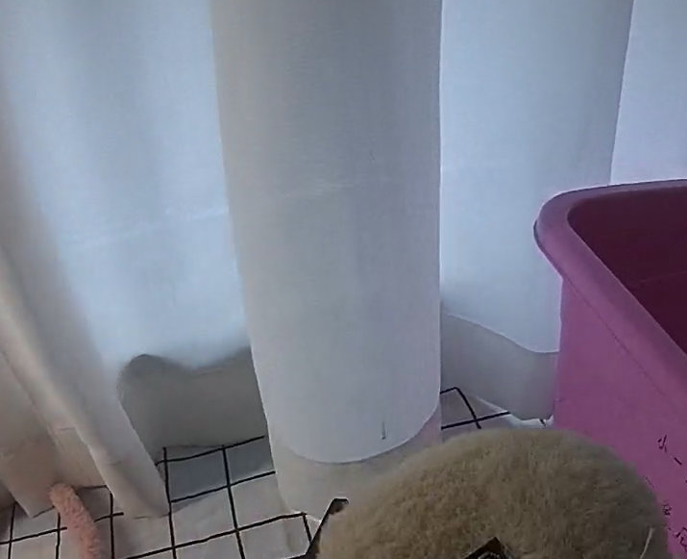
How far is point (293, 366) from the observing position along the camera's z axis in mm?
293

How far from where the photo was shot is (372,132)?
0.231 metres

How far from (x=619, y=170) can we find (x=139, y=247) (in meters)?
0.305

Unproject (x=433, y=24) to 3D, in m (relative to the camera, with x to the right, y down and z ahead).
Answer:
(0.032, -0.108, 0.231)

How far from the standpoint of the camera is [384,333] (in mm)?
284

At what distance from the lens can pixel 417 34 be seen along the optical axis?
0.736 ft

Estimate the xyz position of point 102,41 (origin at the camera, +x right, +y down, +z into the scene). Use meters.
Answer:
(-0.128, -0.122, 0.269)

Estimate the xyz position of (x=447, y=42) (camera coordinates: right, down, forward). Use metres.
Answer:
(0.052, -0.134, 0.312)

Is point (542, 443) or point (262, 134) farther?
point (262, 134)

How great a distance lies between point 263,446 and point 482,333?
18.3 cm

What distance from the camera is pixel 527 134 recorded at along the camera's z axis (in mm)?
315

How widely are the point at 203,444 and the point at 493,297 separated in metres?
0.245

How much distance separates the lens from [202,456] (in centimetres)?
43.0

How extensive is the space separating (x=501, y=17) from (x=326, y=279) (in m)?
0.169

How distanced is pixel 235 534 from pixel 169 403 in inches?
4.18

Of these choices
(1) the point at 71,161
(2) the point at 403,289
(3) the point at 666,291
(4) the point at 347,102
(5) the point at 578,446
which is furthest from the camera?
(3) the point at 666,291

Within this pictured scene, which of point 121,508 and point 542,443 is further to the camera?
point 121,508

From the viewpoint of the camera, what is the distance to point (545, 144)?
1.032 ft

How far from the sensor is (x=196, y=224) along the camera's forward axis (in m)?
0.342

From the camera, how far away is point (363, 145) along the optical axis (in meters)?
0.232

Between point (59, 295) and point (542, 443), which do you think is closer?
point (542, 443)

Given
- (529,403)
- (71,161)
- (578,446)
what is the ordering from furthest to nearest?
(529,403) → (71,161) → (578,446)

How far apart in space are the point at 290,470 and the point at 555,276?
20.2 cm
